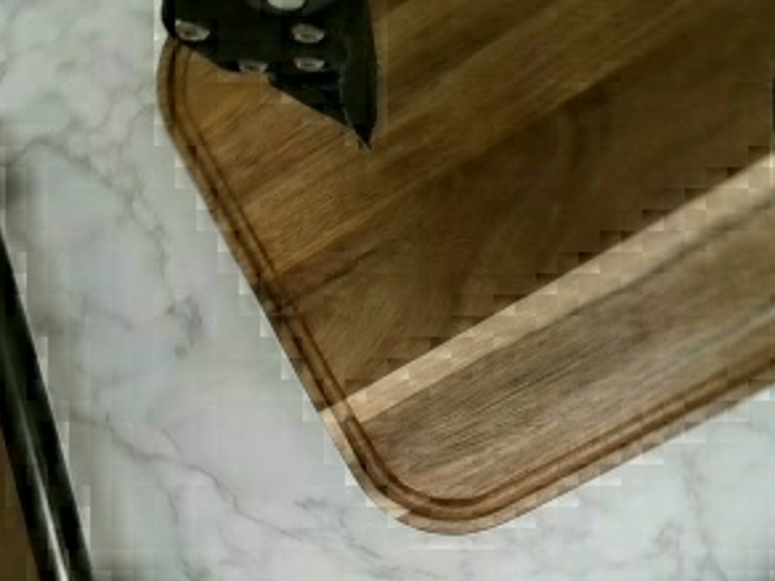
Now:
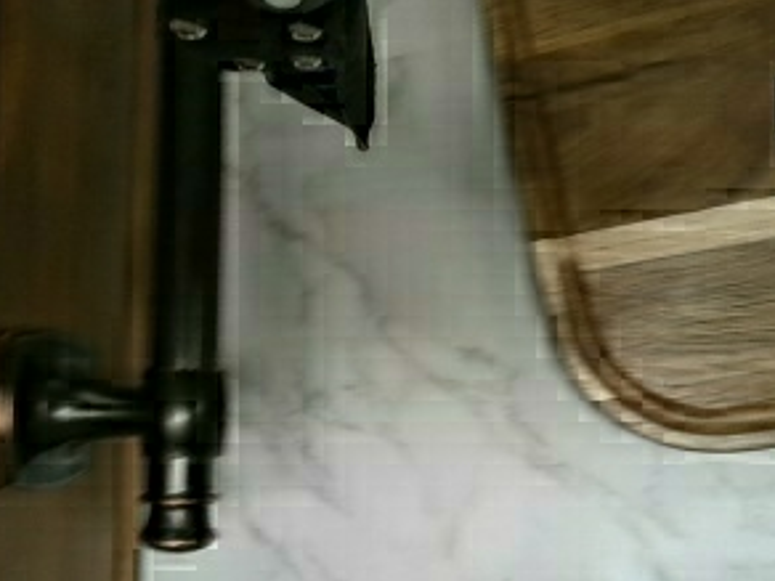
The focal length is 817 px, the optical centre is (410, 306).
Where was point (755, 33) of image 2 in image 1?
[424, 213]
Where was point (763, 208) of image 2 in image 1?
[468, 338]
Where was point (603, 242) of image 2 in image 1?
[369, 396]
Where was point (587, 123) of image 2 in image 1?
[330, 313]
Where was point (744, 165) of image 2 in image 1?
[445, 311]
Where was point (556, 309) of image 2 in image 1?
[350, 457]
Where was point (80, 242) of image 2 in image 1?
out of view
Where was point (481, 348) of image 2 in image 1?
[312, 499]
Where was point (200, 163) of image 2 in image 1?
[42, 459]
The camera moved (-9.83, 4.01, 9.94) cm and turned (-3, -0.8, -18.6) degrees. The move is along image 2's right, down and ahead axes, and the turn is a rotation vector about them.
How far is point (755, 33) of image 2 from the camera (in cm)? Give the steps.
Match in image 1: (424, 213)
Lens distortion: small
With the camera's turn undone = (424, 213) rotated by (3, 0.8, 18.6) degrees = (471, 181)
Disparity in x = 471 - 755 = -284 px
Pixels from centre = 471 - 410 = 61 px
Depth = (focal length × move right - pixels from centre × move ahead) / disparity = (817 × (-9.83) - 61 × 9.94) / (-284) = (-8031.11 - 606.34) / (-284) = -8637.45 / (-284) = 30.4 cm
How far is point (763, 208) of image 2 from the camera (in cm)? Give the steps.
Match in image 1: (468, 338)
Lens distortion: small
With the camera's turn undone = (468, 338) rotated by (3, 0.8, 18.6) degrees = (473, 315)
Disparity in x = 473 - 763 = -290 px
Pixels from centre = 473 - 410 = 63 px
Depth = (focal length × move right - pixels from centre × move ahead) / disparity = (817 × (-9.83) - 63 × 9.94) / (-290) = (-8031.11 - 626.22) / (-290) = -8657.33 / (-290) = 29.9 cm
